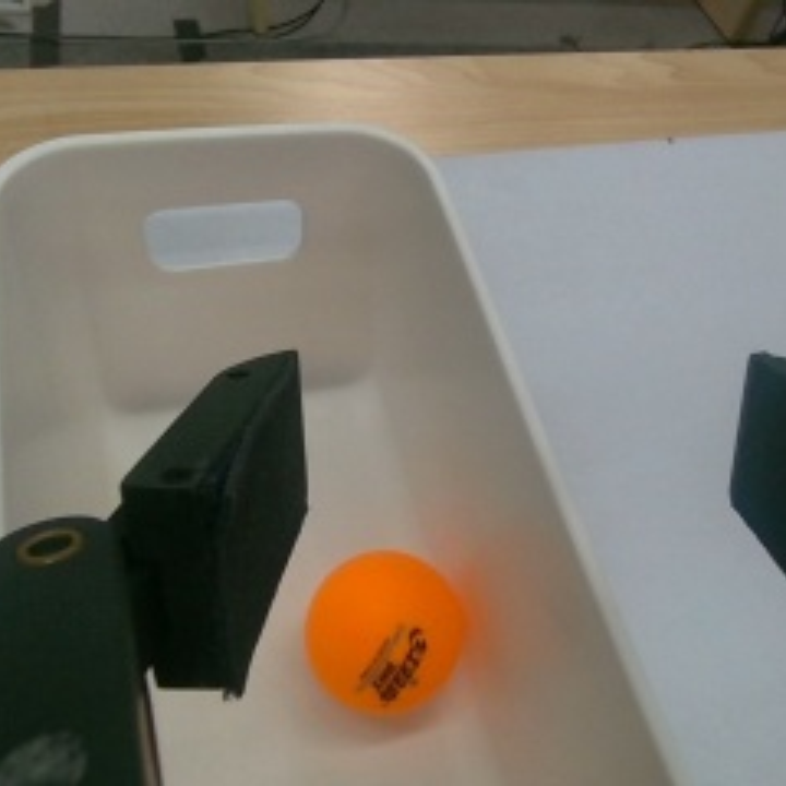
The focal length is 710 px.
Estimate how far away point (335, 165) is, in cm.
18.4
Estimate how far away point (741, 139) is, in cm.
37.4
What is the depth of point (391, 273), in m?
0.206
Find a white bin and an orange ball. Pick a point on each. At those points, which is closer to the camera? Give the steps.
White bin: at (112, 332), depth ≈ 20.3 cm
Orange ball: at (388, 620), depth ≈ 18.0 cm
Depths: 18.0 < 20.3
Answer: orange ball
